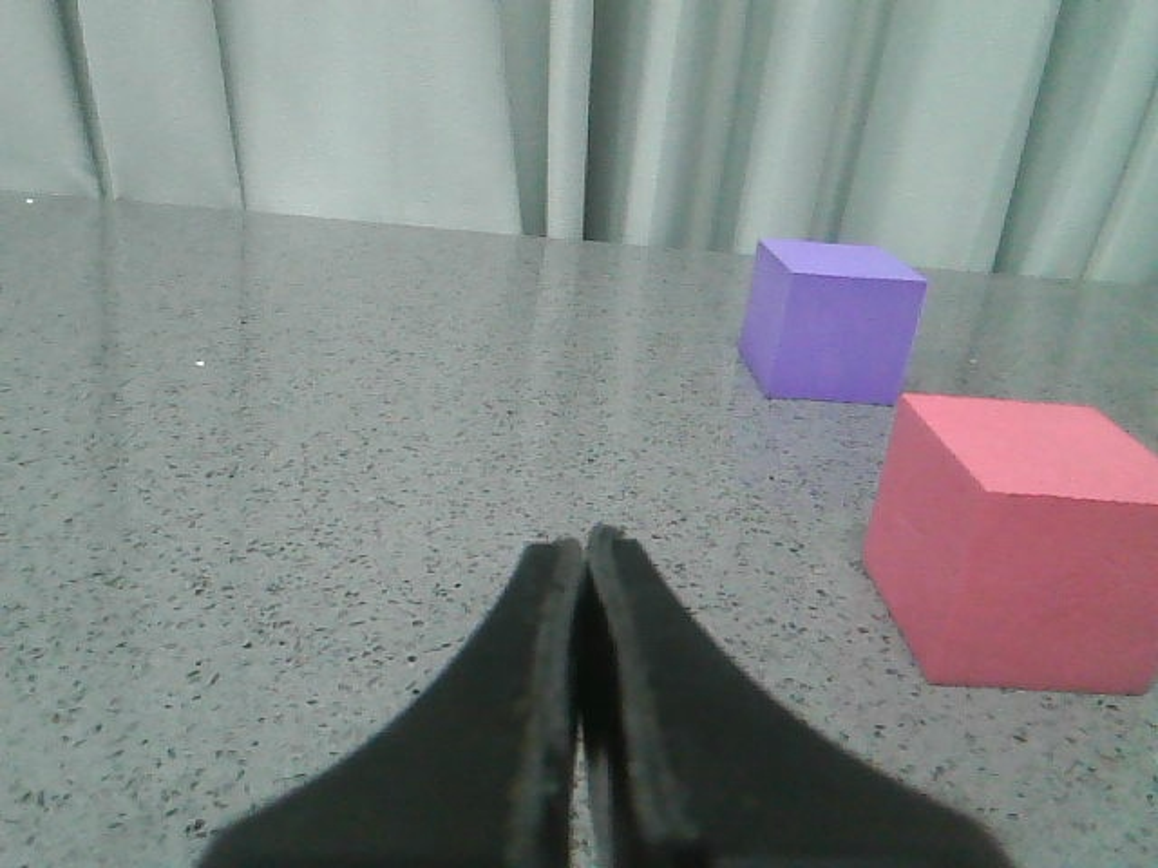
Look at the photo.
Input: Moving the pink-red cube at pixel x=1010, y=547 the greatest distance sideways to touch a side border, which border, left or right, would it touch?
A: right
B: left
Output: B
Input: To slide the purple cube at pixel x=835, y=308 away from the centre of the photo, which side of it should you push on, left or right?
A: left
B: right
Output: A
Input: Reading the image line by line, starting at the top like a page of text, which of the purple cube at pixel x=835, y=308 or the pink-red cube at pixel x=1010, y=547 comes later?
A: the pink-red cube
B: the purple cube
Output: A
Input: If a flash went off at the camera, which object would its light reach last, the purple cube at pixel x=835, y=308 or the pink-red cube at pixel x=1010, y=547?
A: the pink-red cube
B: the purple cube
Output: B
